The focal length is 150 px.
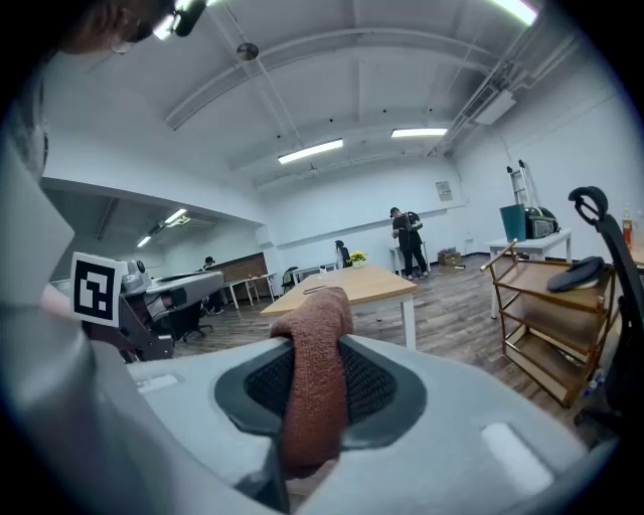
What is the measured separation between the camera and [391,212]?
3.122 meters

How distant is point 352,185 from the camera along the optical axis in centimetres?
365.0

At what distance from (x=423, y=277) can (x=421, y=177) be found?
2.653 metres

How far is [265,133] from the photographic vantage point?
225.6 centimetres

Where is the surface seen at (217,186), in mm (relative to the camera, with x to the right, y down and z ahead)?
(-1981, -1360, 2347)

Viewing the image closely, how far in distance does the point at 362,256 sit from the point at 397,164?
3.457 meters

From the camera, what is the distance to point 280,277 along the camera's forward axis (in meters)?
4.085

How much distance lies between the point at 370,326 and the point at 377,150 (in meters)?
3.786

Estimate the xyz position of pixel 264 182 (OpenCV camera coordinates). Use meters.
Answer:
(-1.530, -1.966, 3.509)

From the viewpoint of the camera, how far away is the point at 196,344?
1.899 metres

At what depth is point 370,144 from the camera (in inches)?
118.51

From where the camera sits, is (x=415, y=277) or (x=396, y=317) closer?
(x=396, y=317)

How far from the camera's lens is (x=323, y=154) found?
123.88 inches

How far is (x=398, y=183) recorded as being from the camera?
348.6 cm

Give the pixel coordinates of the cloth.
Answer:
(313, 381)

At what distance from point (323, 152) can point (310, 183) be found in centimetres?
89.7

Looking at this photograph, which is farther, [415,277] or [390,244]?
[390,244]

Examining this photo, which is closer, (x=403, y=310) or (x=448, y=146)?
(x=403, y=310)
